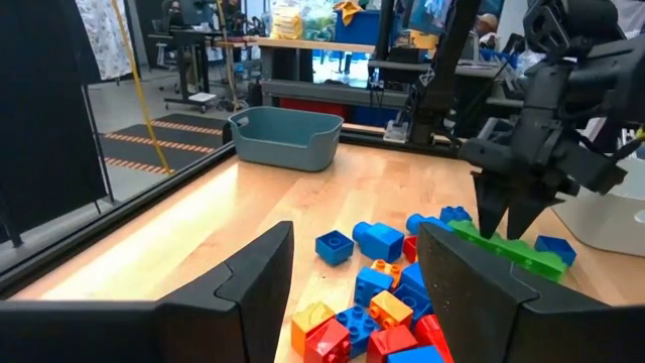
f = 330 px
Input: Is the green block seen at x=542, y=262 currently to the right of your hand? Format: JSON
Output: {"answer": true}
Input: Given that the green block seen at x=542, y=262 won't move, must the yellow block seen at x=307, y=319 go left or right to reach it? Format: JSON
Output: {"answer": "right"}
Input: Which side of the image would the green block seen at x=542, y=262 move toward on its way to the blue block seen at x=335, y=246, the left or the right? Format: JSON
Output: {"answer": "left"}
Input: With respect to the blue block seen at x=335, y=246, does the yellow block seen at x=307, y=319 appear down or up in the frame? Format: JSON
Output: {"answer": "down"}
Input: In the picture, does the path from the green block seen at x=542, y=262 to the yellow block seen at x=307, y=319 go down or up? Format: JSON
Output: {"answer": "down"}
